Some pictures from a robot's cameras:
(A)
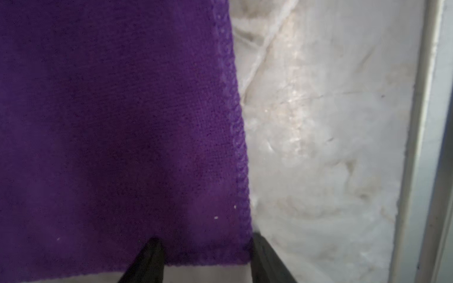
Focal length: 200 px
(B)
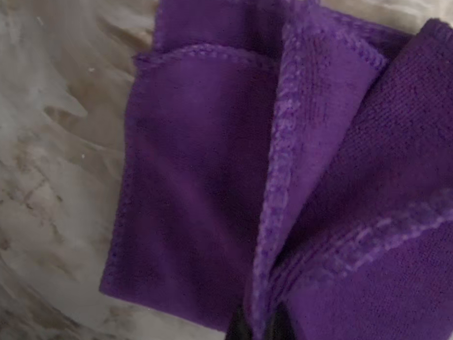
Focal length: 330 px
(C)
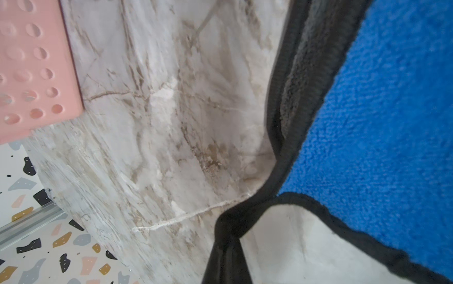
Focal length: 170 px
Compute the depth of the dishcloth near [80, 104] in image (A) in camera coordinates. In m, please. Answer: 0.067 m
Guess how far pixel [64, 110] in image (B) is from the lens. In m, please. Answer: 0.157 m
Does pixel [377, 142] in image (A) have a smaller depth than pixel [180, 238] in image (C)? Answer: yes
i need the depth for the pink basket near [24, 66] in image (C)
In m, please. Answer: 0.132 m
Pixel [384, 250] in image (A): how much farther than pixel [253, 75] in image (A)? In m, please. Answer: 0.031 m
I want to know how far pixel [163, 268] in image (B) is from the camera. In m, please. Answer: 0.167 m
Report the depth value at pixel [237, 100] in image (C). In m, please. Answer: 0.099 m
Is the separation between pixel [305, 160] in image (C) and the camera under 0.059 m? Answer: no
